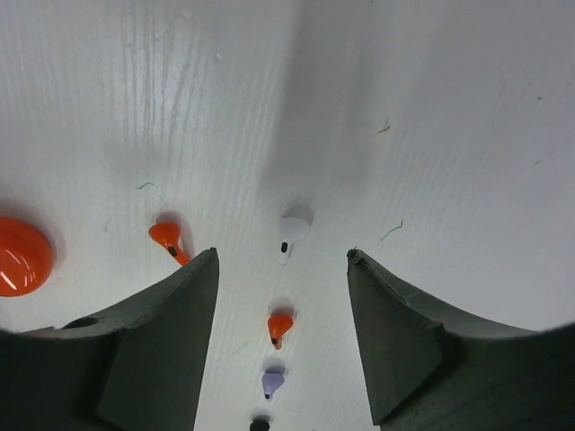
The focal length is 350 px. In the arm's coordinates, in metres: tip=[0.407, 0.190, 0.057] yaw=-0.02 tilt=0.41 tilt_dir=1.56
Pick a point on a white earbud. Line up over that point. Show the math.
White earbud: pixel (288, 232)
Spot straight below the gripper: (283, 209)
Error right in the picture ≈ 0.003 m
Error up in the picture ≈ -0.014 m
Picture right, in the arm's axes = (cos(yaw), sin(yaw)) = (cos(-0.02), sin(-0.02)) = (1.000, -0.020)
Picture up, in the arm's axes = (-sin(yaw), cos(yaw)) = (0.020, 1.000)
Move = error right × picture right + error up × picture up = 0.003 × (1.000, -0.020) + (-0.014) × (0.020, 1.000) = (0.003, -0.014) m
New position = tip + move = (0.407, 0.190) + (0.003, -0.014) = (0.410, 0.176) m
Length of the move = √(0.003² + (-0.014)²) = 0.014 m
Lined up already (within 0.02 m)? 0.014 < 0.02, so yes
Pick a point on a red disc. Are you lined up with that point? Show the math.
Red disc: pixel (18, 256)
Spot straight below the gripper: (283, 209)
Error right in the picture ≈ -0.140 m
Error up in the picture ≈ -0.021 m
Picture right, in the arm's axes = (cos(yaw), sin(yaw)) = (cos(-0.02), sin(-0.02)) = (1.000, -0.020)
Picture up, in the arm's axes = (-sin(yaw), cos(yaw)) = (0.020, 1.000)
Move = error right × picture right + error up × picture up = -0.140 × (1.000, -0.020) + (-0.021) × (0.020, 1.000) = (-0.140, -0.018) m
New position = tip + move = (0.407, 0.190) + (-0.140, -0.018) = (0.267, 0.172) m
Length of the move = √((-0.140)² + (-0.018)²) = 0.141 m
Lined up (within 0.02 m)? 0.141 ≥ 0.02, so no
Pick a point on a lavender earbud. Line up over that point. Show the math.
Lavender earbud: pixel (271, 383)
Spot straight below the gripper: (283, 209)
Error right in the picture ≈ -0.007 m
Error up in the picture ≈ -0.138 m
Picture right, in the arm's axes = (cos(yaw), sin(yaw)) = (cos(-0.02), sin(-0.02)) = (1.000, -0.020)
Picture up, in the arm's axes = (-sin(yaw), cos(yaw)) = (0.020, 1.000)
Move = error right × picture right + error up × picture up = -0.007 × (1.000, -0.020) + (-0.138) × (0.020, 1.000) = (-0.010, -0.138) m
New position = tip + move = (0.407, 0.190) + (-0.010, -0.138) = (0.397, 0.052) m
Length of the move = √((-0.010)² + (-0.138)²) = 0.138 m
Lined up already (within 0.02 m)? 0.138 ≥ 0.02, so no
